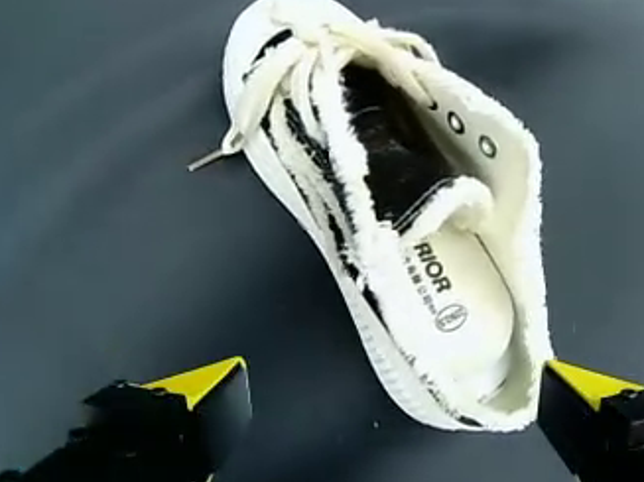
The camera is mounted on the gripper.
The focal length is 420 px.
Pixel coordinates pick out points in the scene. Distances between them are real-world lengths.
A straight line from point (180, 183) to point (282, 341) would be 10.0cm long.
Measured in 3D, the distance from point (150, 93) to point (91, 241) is 9.5cm.
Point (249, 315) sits 20.4cm from the camera.
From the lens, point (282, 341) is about 20.2cm away.
